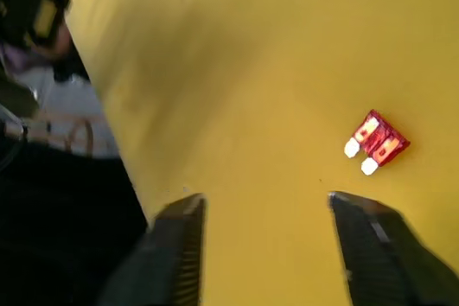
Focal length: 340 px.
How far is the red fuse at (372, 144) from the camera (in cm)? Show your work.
Actual size ~ 1.7 cm
Edges: (357, 129), (390, 160)
Size in pixels = sqrt((390 - 357)**2 + (160 - 129)**2) = 45 px
Depth = focal length * actual size / size in pixels = 340 * 1.7 / 45 = 12.8 cm
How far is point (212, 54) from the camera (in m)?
0.207
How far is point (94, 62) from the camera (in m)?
0.348
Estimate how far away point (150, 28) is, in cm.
26.9
